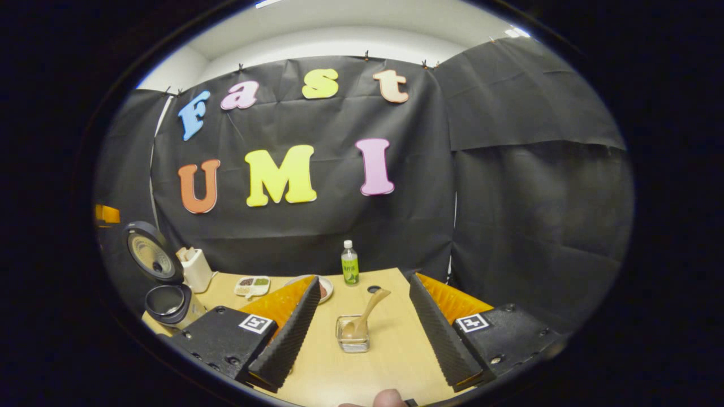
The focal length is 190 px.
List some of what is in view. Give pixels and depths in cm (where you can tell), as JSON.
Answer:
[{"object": "wooden spoon", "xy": [365, 314], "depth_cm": 35.3}, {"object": "cooker", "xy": [169, 302]}, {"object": "white toaster", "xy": [195, 268]}, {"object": "chopstick holder", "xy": [352, 341], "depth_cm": 29.7}]

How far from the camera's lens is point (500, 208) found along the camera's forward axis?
0.65 metres

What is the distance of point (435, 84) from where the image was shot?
886mm

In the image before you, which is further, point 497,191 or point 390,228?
point 390,228

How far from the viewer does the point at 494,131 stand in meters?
0.62

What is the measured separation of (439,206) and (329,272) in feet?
2.35

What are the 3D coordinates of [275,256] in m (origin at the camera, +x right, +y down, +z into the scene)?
(-0.439, 0.280, 0.806)

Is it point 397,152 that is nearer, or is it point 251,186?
point 251,186

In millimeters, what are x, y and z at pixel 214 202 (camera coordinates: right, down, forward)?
(-758, -30, 699)

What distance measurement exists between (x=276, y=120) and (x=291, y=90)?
0.23 meters

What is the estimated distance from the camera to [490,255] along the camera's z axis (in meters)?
0.69

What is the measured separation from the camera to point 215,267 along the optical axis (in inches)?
28.07

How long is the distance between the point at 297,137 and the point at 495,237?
3.642 ft

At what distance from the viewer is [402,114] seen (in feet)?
2.85

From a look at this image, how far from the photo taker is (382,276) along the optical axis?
719 mm

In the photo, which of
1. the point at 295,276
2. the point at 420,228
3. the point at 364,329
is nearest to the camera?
the point at 364,329

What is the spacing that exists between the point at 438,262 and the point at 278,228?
3.008ft

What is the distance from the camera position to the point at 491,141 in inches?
25.60
